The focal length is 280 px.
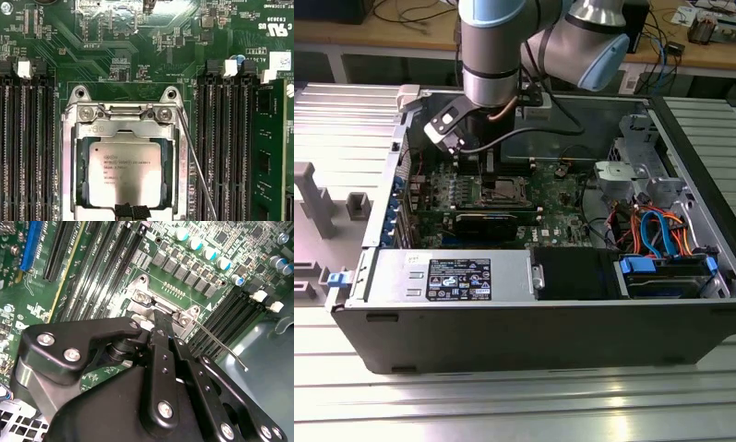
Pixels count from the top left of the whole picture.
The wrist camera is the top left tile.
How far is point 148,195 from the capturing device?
0.17 m

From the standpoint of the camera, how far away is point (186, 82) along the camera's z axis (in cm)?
17.7

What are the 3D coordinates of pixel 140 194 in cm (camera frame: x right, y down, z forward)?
(-0.4, 4.9, 16.8)

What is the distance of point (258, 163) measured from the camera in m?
0.17

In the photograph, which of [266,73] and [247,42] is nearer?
[266,73]

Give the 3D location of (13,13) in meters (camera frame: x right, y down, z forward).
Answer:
(-0.083, -0.060, 0.166)

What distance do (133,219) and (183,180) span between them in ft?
0.17

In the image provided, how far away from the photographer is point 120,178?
166 mm

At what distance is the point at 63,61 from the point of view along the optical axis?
0.556 ft

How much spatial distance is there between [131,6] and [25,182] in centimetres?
12.6

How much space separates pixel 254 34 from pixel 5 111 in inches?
6.28

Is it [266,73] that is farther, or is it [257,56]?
[257,56]

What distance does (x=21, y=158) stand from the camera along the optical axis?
166 millimetres

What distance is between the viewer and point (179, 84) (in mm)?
177

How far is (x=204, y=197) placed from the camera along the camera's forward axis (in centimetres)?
17.8

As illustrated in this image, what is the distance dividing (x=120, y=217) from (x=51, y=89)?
83mm
